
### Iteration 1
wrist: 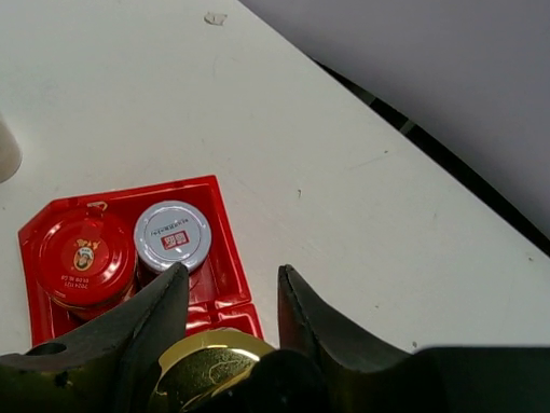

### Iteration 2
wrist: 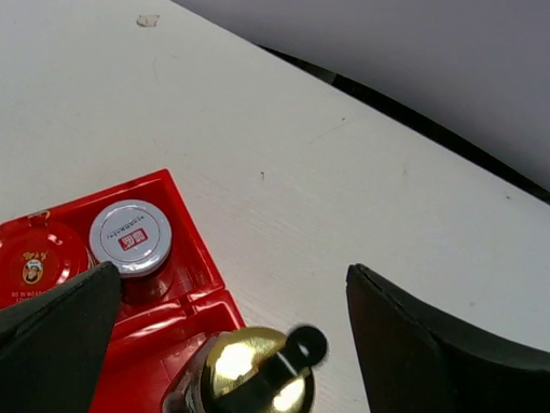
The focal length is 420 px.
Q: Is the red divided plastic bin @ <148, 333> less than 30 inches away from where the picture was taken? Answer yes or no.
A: Yes.
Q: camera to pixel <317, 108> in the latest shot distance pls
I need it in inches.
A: 21.1 inches.
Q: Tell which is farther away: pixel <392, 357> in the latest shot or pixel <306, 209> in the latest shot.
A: Pixel <306, 209> in the latest shot.
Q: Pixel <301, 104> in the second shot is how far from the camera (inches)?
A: 21.0 inches.
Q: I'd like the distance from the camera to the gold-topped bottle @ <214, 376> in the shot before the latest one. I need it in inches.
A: 4.0 inches.
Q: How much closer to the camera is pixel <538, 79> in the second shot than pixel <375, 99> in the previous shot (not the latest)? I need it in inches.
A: 5.6 inches.
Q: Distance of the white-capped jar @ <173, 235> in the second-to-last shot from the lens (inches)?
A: 13.0 inches.
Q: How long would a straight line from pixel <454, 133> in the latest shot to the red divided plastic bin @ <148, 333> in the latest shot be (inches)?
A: 18.4 inches.
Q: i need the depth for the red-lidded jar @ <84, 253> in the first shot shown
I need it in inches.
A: 10.5 inches.
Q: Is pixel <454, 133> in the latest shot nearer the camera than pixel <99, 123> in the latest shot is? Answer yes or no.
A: No.
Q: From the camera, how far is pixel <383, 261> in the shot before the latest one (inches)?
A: 19.0 inches.
